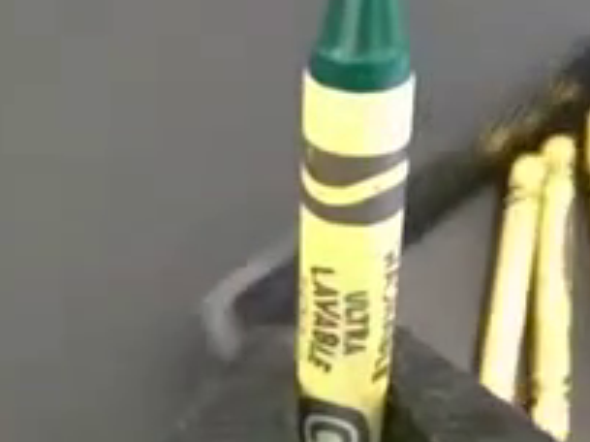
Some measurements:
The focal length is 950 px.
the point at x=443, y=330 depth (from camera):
25.3 centimetres
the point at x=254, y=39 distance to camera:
26.8 centimetres
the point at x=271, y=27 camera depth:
27.0 centimetres
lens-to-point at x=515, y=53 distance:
28.3 centimetres
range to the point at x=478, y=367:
25.1 centimetres
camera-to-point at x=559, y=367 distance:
24.9 centimetres
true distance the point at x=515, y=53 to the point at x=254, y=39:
7.8 centimetres
